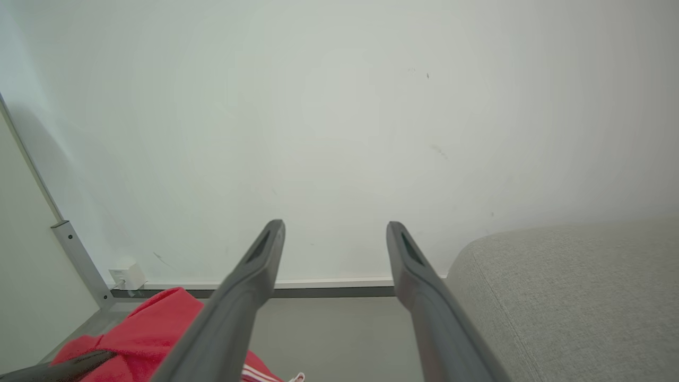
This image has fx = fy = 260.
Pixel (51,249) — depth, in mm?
671 millimeters
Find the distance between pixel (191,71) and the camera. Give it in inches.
23.5 inches
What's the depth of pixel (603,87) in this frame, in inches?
19.2 inches
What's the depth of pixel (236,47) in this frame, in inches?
22.1 inches
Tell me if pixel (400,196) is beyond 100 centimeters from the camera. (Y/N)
N
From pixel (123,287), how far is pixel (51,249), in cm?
26.3 centimeters
